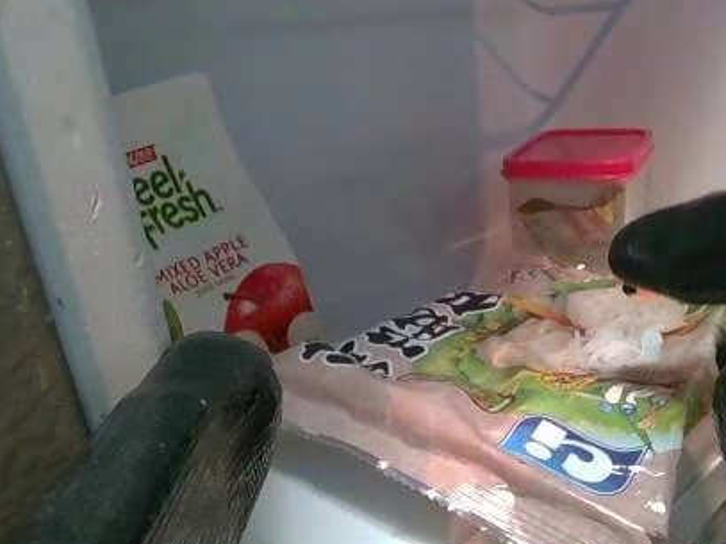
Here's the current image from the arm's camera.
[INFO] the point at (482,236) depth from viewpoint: 44.1 cm
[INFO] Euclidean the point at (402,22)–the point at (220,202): 17.1 cm
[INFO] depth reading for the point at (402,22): 38.3 cm
